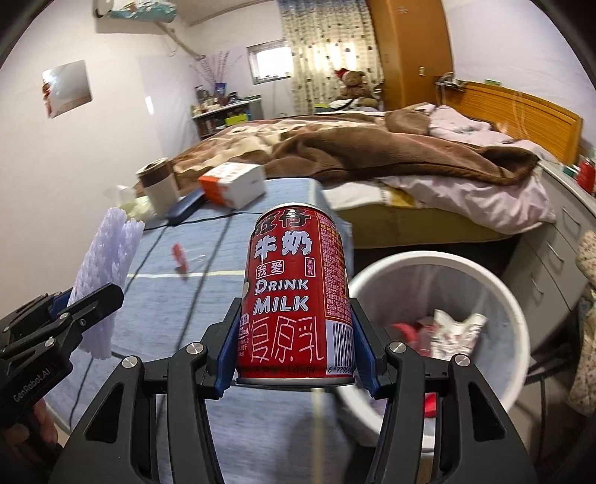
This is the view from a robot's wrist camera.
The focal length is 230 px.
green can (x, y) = Not in this picture.
